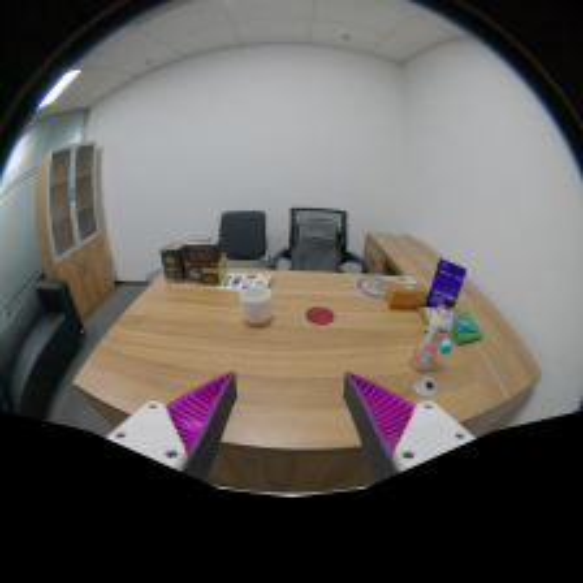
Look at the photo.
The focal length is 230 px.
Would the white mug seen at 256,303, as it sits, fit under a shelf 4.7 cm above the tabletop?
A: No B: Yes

A

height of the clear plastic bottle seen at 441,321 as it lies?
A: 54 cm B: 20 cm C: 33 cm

B

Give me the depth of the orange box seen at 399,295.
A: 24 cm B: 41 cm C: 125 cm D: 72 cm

D

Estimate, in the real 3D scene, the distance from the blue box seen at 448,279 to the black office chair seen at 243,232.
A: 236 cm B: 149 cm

B

